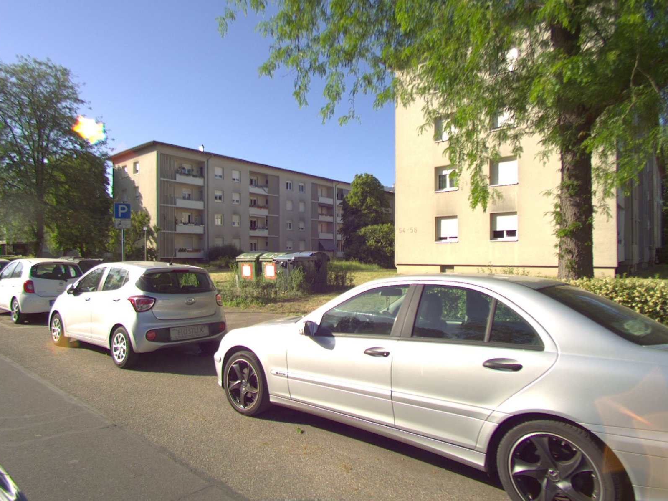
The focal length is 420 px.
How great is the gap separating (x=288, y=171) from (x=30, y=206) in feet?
105

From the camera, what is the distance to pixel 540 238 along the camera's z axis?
20436 mm

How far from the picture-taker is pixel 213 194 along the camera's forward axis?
48.7 metres

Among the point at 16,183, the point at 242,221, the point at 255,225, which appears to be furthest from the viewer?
the point at 255,225

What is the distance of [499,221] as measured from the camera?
21.8 m

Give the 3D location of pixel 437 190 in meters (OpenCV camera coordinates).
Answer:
(5.80, -3.32, 23.94)

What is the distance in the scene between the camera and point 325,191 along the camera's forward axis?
221 feet

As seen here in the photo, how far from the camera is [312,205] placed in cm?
6312

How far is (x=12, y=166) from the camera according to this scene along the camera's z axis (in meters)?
30.4

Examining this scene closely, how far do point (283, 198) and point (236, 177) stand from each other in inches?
325

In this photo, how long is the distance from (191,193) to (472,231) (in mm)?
35522

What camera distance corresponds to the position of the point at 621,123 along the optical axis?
17.7 feet

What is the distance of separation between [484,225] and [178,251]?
34110mm

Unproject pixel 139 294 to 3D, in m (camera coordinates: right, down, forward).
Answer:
(-2.72, 0.61, 5.67)

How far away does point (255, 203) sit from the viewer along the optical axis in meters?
56.0

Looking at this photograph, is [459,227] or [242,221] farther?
[242,221]

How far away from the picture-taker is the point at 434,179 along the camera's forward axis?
2380 cm

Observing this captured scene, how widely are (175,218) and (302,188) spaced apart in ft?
68.8

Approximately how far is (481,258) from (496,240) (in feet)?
3.79

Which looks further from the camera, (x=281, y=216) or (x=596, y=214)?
(x=281, y=216)

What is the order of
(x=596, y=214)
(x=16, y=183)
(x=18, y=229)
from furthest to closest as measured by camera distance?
1. (x=18, y=229)
2. (x=16, y=183)
3. (x=596, y=214)

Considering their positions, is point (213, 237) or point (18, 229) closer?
point (18, 229)

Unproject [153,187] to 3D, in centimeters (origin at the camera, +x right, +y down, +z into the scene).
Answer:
(-1934, -656, 4333)
